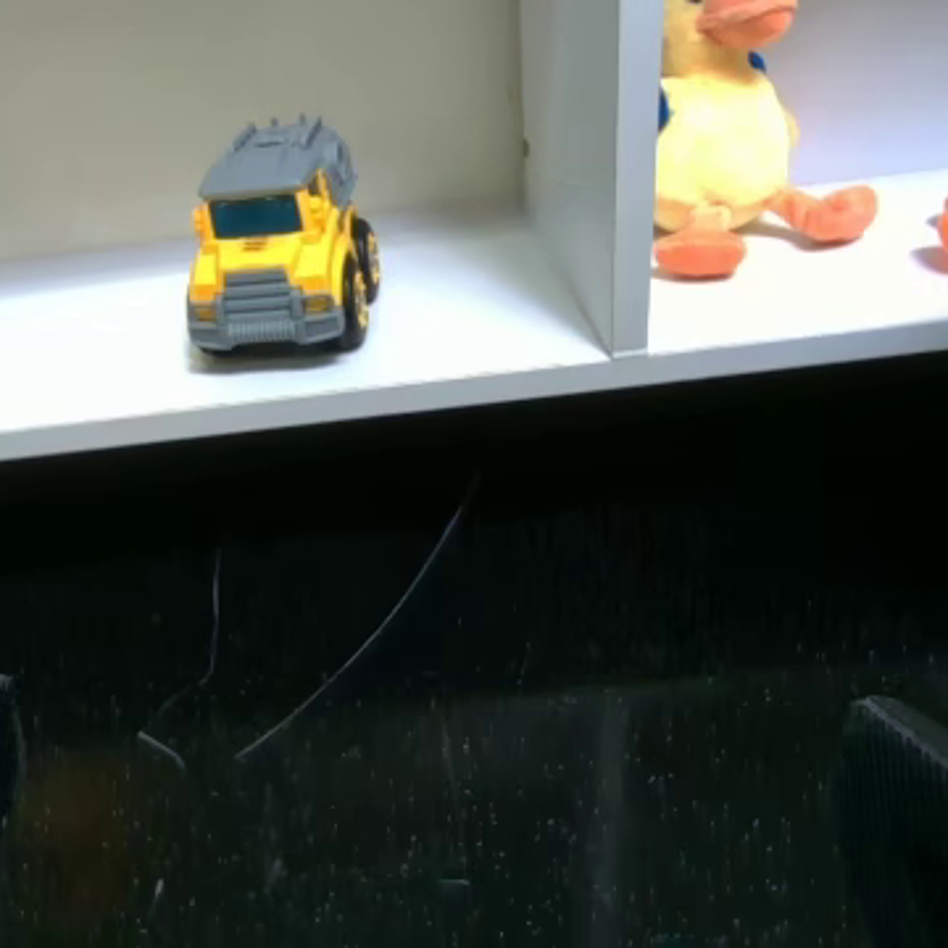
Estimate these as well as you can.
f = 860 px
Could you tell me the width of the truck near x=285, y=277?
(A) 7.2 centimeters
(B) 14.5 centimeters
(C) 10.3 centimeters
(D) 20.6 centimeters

A

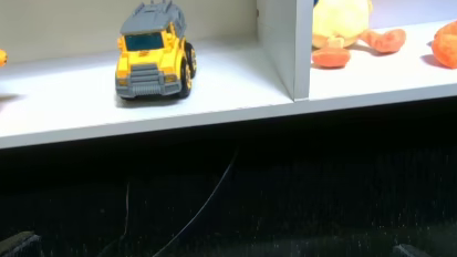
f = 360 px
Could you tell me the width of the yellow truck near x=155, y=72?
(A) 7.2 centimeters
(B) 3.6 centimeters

A

